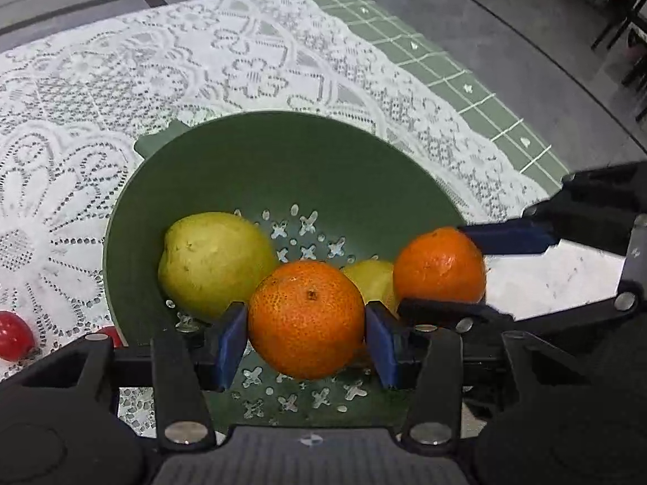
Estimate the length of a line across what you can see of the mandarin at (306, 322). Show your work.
Physical size ≈ 4.4 cm
Edge pixels: (306, 260), (306, 378)
Apparent size = 378 - 260 = 118 px
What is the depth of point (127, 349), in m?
0.096
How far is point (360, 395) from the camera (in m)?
0.240
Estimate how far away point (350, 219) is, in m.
0.298
